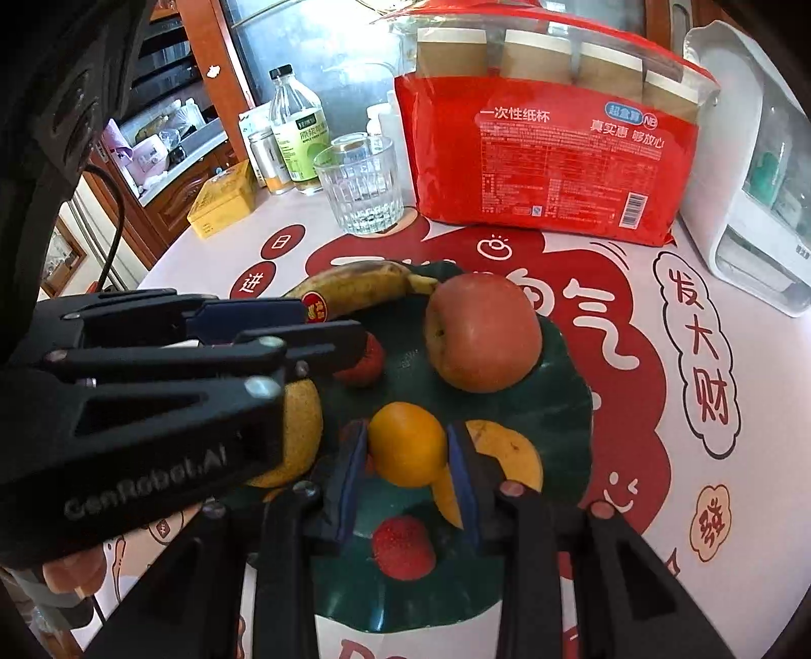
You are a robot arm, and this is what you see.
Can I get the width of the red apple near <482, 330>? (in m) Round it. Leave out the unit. 0.06
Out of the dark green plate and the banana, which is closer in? dark green plate
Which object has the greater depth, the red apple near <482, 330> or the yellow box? yellow box
